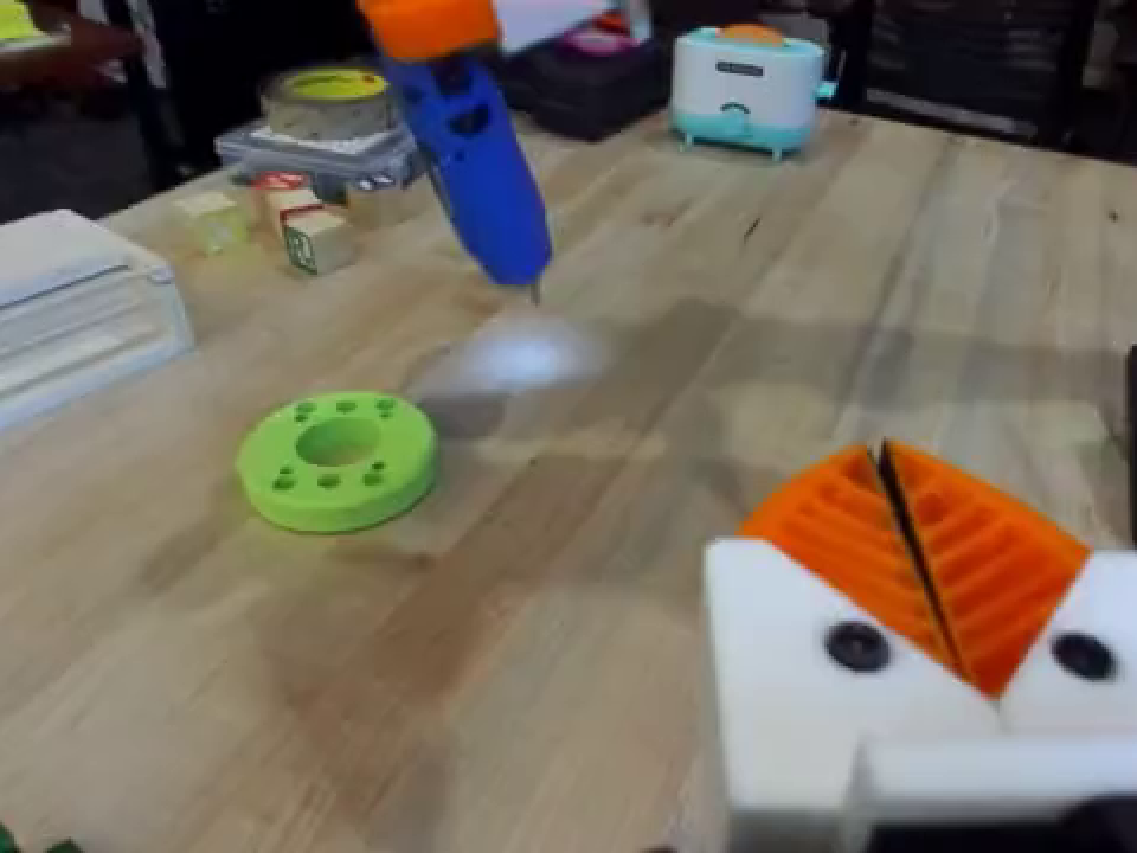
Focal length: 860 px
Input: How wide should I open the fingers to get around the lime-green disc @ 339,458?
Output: Best guess: 8.6 cm.
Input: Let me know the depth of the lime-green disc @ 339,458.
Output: Looks like 42.1 cm.
